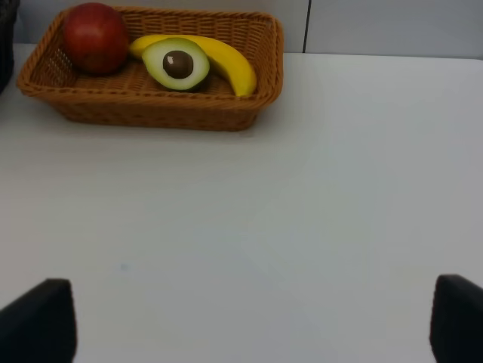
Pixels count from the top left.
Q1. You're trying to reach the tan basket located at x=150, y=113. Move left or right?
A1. left

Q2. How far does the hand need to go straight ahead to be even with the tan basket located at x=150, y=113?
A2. 0.412 meters

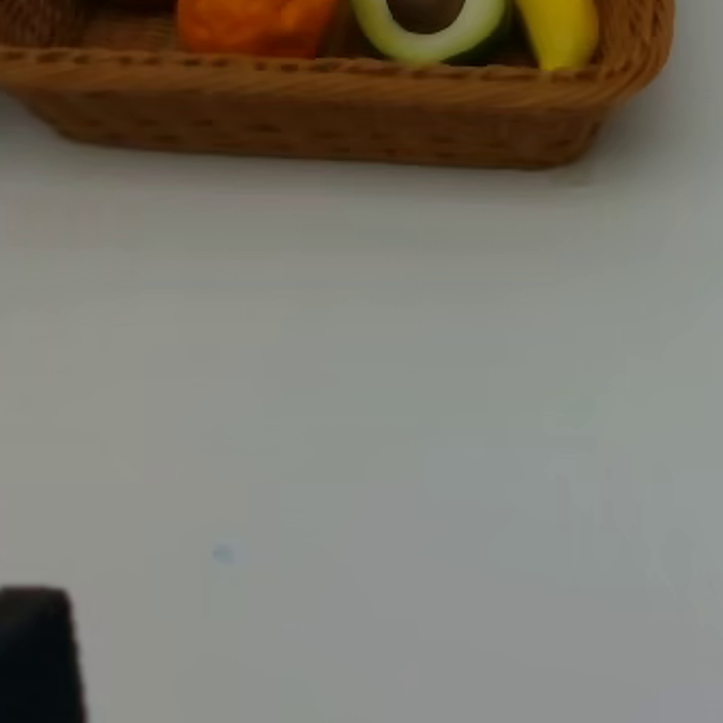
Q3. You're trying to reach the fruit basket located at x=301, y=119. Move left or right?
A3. left

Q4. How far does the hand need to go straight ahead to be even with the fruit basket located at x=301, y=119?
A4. 0.413 meters

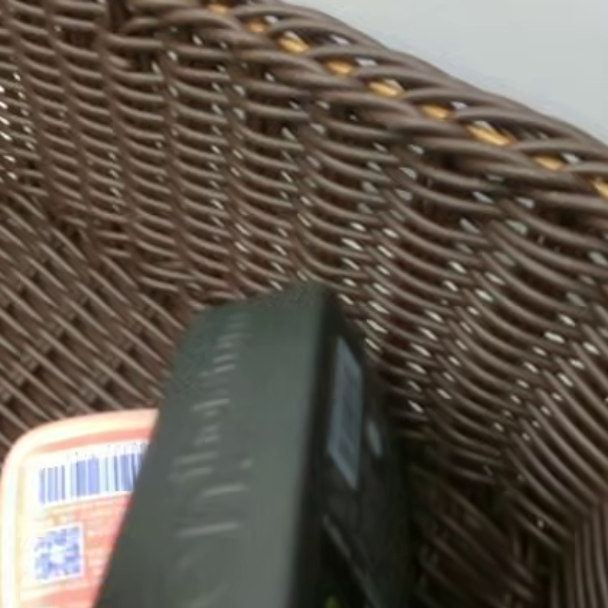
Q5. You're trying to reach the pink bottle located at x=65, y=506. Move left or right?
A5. left

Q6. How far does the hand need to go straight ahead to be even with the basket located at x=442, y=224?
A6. 0.071 meters

